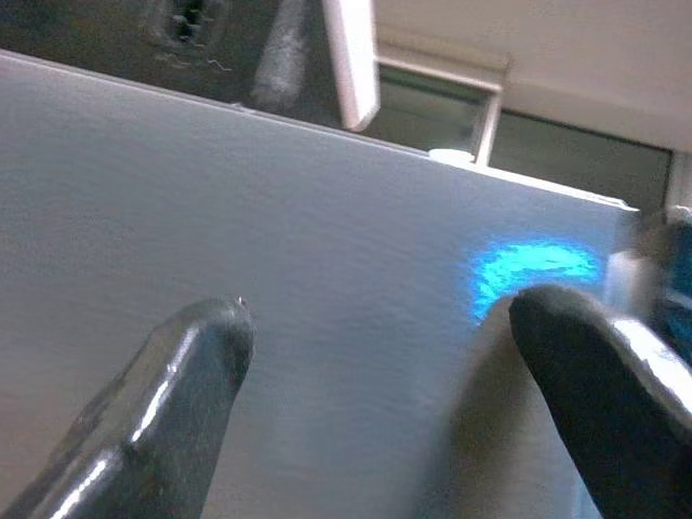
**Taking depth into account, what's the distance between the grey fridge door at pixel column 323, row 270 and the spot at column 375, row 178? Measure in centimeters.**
3.0 centimeters

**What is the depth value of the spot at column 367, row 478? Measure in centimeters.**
10.6 centimeters

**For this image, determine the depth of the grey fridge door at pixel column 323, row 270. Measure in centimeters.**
11.2 centimeters

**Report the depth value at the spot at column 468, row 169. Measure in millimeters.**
122 millimeters

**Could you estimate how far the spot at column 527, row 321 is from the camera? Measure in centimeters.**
9.1 centimeters

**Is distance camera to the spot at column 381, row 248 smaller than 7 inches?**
yes

